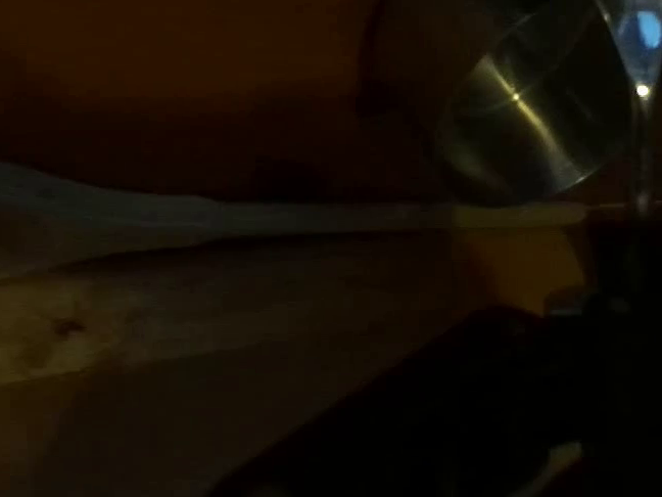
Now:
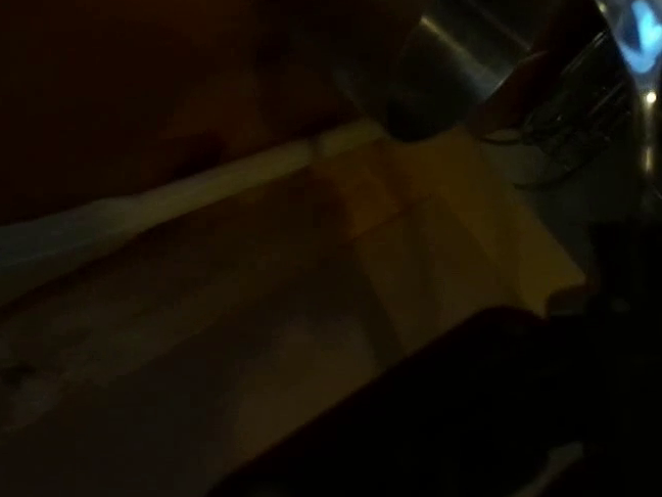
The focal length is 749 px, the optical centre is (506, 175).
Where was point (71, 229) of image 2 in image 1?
[158, 211]
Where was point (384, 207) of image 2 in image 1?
[460, 294]
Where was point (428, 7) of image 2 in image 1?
[490, 54]
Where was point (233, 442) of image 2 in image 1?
[226, 465]
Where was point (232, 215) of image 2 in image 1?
[312, 254]
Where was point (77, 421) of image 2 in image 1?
[98, 390]
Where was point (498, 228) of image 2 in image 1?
hidden
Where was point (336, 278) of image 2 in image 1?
[388, 346]
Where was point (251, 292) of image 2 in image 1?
[302, 331]
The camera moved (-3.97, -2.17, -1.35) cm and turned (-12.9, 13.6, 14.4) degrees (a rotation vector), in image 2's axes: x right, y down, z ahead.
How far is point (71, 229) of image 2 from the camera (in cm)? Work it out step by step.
In image 1: (158, 211)
Lens distortion: small
With the camera's turn undone = (158, 211) rotated by (12.9, -13.6, -14.4) degrees = (-87, 159)
Shift in x = -87 - 71 = -158 px
Pixels from centre = -87 - 506 = -593 px
Depth = (focal length × move right - pixels from centre × move ahead) / shift = (749 × (-3.97) - (-593) × (-1.35)) / (-158) = (-2973.53 - 800.55) / (-158) = -3774.08 / (-158) = 23.9 cm
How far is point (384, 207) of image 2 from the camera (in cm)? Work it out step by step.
In image 1: (460, 294)
Lens distortion: small
With the camera's turn undone = (460, 294) rotated by (12.9, -13.6, -14.4) degrees = (289, 157)
Shift in x = 289 - 384 = -95 px
Pixels from centre = 289 - 506 = -217 px
Depth = (focal length × move right - pixels from centre × move ahead) / shift = (749 × (-3.97) - (-217) × (-1.35)) / (-95) = (-2973.53 - 292.95) / (-95) = -3266.48 / (-95) = 34.4 cm
